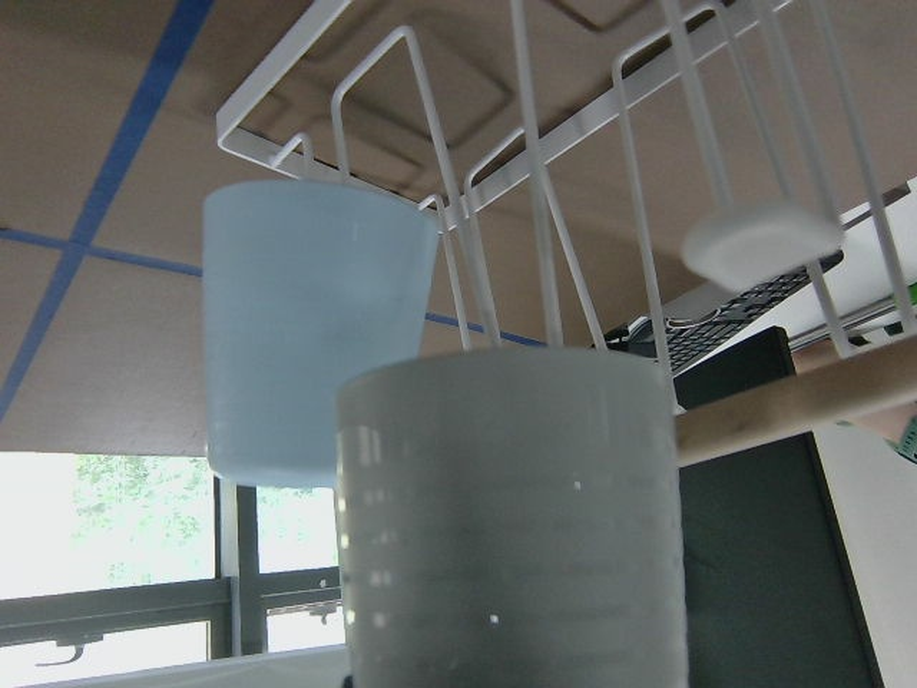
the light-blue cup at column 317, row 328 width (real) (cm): 6.4
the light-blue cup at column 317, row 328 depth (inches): 7.1
